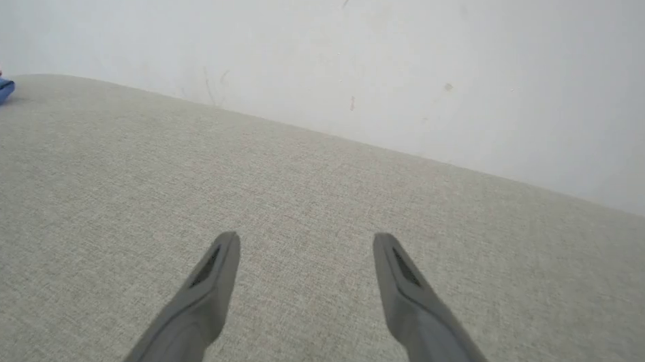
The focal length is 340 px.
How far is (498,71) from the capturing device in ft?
1.39

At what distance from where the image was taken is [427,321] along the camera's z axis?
0.07 metres

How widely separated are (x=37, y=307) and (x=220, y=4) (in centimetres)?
50.3

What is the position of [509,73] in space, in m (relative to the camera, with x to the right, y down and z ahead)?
(0.225, -0.130, 0.419)

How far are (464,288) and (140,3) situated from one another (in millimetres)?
664

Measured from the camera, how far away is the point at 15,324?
13.1 cm

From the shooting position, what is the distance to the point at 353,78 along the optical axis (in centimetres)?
49.5

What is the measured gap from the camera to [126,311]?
14.2 centimetres

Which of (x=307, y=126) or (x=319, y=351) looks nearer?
(x=319, y=351)

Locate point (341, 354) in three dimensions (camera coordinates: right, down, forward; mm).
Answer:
(8, 72, 135)

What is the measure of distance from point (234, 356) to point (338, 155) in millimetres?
214

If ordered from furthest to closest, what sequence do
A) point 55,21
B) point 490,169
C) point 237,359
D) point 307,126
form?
point 55,21 → point 307,126 → point 490,169 → point 237,359

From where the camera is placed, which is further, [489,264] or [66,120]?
[66,120]

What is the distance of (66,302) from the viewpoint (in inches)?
5.59

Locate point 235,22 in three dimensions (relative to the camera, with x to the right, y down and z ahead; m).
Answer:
(-0.135, -0.245, 0.526)

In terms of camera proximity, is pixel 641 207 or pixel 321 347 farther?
pixel 641 207

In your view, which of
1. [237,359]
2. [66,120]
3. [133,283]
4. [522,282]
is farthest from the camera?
[66,120]

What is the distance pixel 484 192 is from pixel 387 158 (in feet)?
0.29

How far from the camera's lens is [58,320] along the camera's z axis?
135 millimetres

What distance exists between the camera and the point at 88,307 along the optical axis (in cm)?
14.1

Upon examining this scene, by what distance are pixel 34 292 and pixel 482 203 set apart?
28.3cm

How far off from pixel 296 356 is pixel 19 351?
0.11 meters

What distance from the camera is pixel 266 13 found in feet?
1.64
